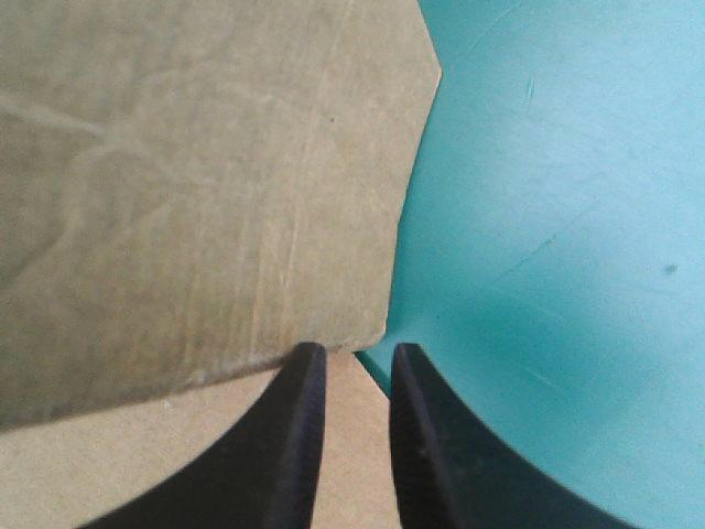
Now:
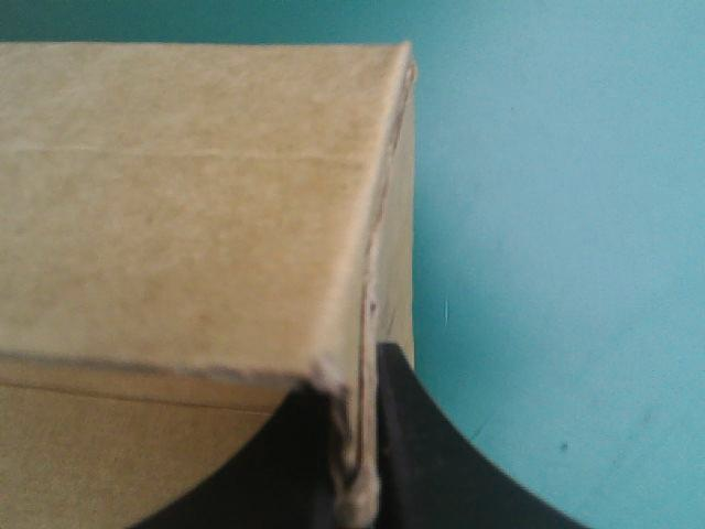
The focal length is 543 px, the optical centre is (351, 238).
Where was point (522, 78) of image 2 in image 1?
out of view
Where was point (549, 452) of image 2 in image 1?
[627, 298]
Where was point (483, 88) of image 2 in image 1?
out of view
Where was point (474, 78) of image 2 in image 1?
out of view
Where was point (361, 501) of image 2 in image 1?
moved
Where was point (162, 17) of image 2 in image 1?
out of view
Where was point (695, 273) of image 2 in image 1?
out of view
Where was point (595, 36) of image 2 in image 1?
out of view
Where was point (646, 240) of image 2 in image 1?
out of view
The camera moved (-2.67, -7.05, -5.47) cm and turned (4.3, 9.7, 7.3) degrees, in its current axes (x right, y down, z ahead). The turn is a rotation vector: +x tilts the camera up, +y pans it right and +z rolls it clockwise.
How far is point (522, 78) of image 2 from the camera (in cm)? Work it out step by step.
In image 1: out of view, so can't triangulate
Depth by eye ≈ 25.7 cm
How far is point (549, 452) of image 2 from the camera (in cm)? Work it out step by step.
In image 1: (627, 298)
Lens distortion: small
Corrected for the turn = (627, 298) rotated by (-4.3, -9.7, -7.3) degrees = (529, 306)
Disparity in y = 306 − 452 = -146 px
Pixels from centre = 306 − 238 = 68 px
Depth = (focal length × move down − pixels from centre × move ahead) ÷ disparity = (543 × (-7.05) − 68 × (-5.47)) ÷ (-146) = (-3828.15 − (-371.96)) ÷ (-146) = -3456.19 ÷ (-146) = 23.7 cm
